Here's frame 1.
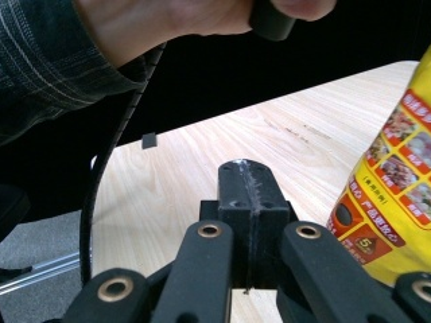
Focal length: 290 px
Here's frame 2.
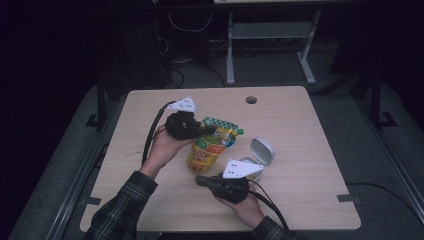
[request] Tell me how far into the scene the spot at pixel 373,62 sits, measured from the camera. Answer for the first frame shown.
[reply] 1127 millimeters.
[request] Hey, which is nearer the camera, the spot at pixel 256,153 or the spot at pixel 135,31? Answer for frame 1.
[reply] The spot at pixel 135,31.
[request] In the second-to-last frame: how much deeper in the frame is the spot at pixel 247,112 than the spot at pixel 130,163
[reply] 82 millimeters.
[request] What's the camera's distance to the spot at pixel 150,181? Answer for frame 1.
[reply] 344 millimeters.
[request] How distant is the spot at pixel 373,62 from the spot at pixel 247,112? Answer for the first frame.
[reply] 914 millimeters.
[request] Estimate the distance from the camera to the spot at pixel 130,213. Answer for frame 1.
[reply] 300 millimeters.
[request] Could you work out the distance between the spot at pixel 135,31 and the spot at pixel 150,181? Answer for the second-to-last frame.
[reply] 210 millimeters.
